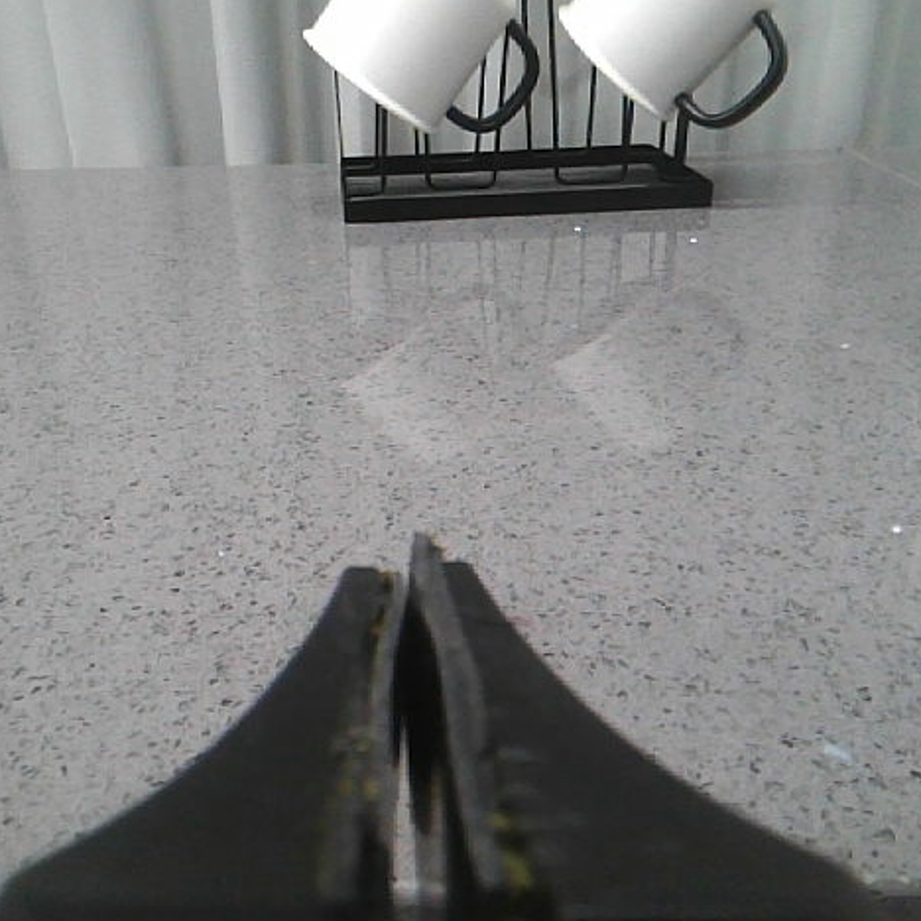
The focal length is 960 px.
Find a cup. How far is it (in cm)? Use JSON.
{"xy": [406, 36], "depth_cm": 50.8}
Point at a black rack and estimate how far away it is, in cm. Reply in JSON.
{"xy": [603, 187], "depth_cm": 59.6}
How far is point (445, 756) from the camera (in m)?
0.085
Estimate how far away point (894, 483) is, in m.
0.296
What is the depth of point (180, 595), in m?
0.253
